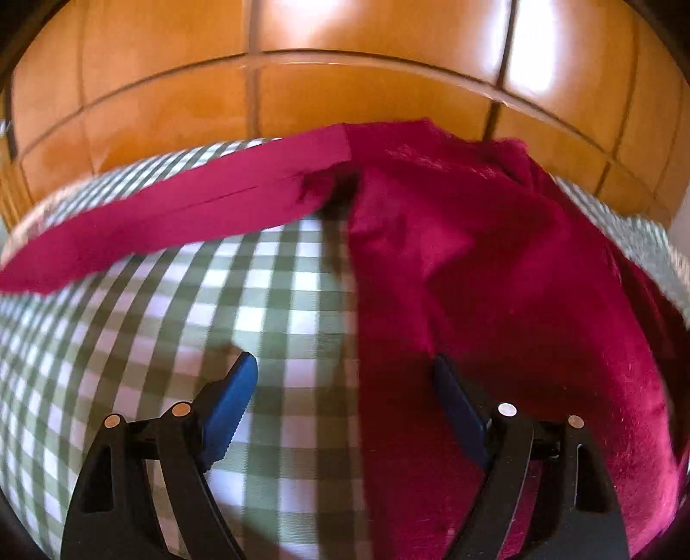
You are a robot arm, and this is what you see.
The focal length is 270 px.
Input: Find the distance between point column 288, row 111 and the camera.
Output: 13.4 in
Input: Give me the range from the camera to point column 221, row 229.
Output: 7.3 in
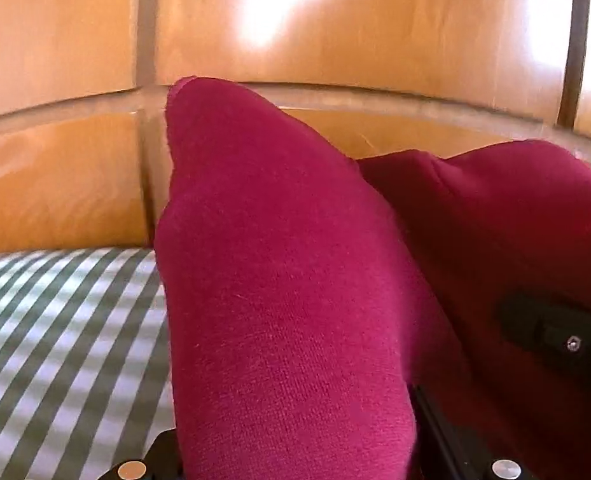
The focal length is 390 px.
Input: Find the distance between point column 296, row 7 and the camera.
Output: 11.6 in
Input: Give me the range from the camera to point column 111, row 229.
Output: 14.9 in
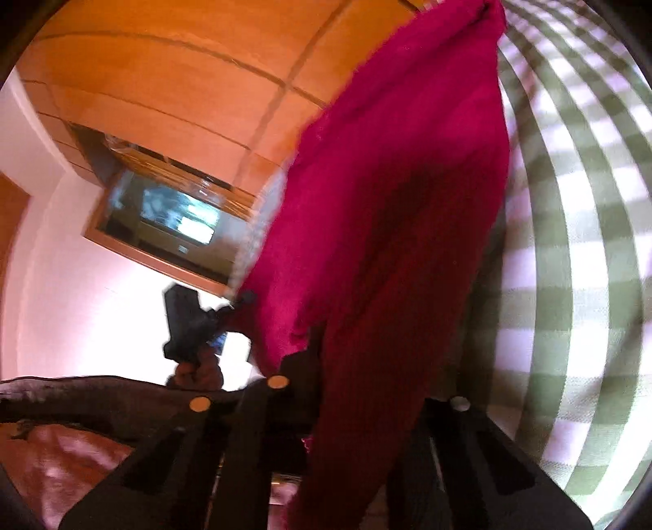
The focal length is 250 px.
Input: Find the distance between point column 491, row 217 and the camera.
Output: 3.8 in
Input: Give me the range from the camera to point column 383, row 339.
Output: 3.3 in
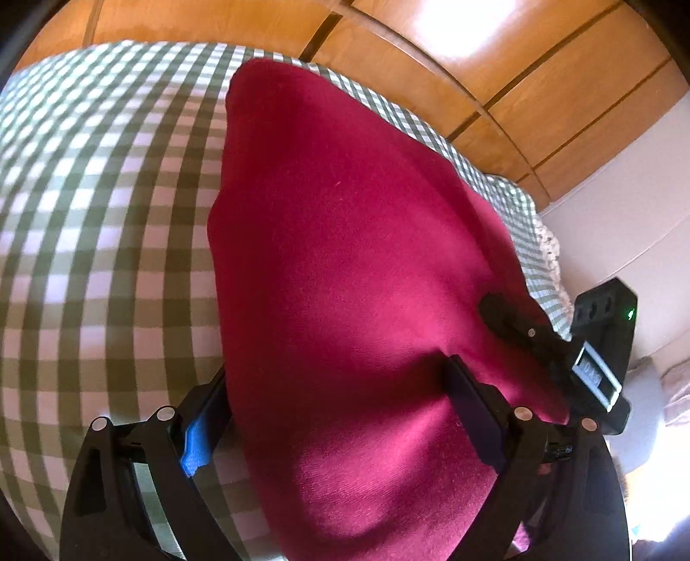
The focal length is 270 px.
Input: Find the distance between point column 354, row 382 and the camera.
Output: 3.5 in
Input: Give me the range from the camera to point column 465, row 403.
Output: 3.5 in
